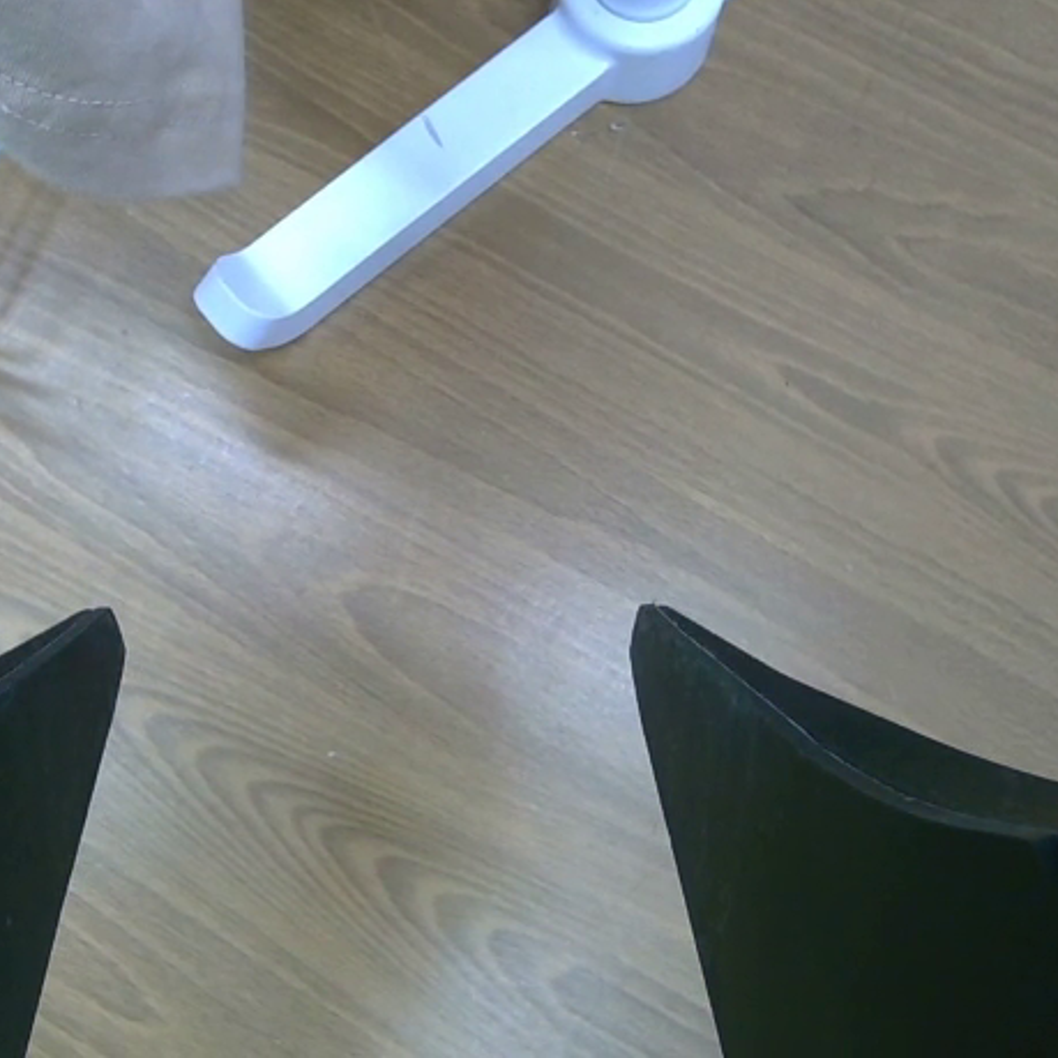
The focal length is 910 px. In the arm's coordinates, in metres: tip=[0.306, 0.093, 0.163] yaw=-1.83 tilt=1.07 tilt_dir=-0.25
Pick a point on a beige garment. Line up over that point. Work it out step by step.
Beige garment: at (95, 61)
Going straight down, the gripper lands at: (399, 659)
Offset right in the image ≈ -0.047 m
Offset up in the image ≈ 0.098 m
Image right, in the arm's axes = (cos(yaw), sin(yaw)) = (cos(-1.83), sin(-1.83)) = (-0.256, -0.967)
Image up, in the arm's axes = (-sin(yaw), cos(yaw)) = (0.967, -0.256)
Move = offset right * image right + offset up * image up = -0.047 * (-0.256, -0.967) + 0.098 * (0.967, -0.256) = (0.107, 0.020) m
Goal = tip + move = (0.306, 0.093) + (0.107, 0.020) = (0.413, 0.113) m
Length of the move = sqrt(0.107^2 + 0.020^2) = 0.109 m
Lined up before the move (within 0.02 m)? 0.109 >= 0.02, so no
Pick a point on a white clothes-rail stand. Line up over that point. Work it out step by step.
White clothes-rail stand: at (623, 38)
Going straight down, the gripper lands at: (399, 659)
Offset right in the image ≈ 0.078 m
Offset up in the image ≈ 0.204 m
Image right, in the arm's axes = (cos(yaw), sin(yaw)) = (cos(-1.83), sin(-1.83)) = (-0.256, -0.967)
Image up, in the arm's axes = (-sin(yaw), cos(yaw)) = (0.967, -0.256)
Move = offset right * image right + offset up * image up = 0.078 * (-0.256, -0.967) + 0.204 * (0.967, -0.256) = (0.177, -0.128) m
Goal = tip + move = (0.306, 0.093) + (0.177, -0.128) = (0.483, -0.035) m
Length of the move = sqrt(0.177^2 + (-0.128)^2) = 0.218 m
Lined up before the move (within 0.02 m)? 0.218 >= 0.02, so no
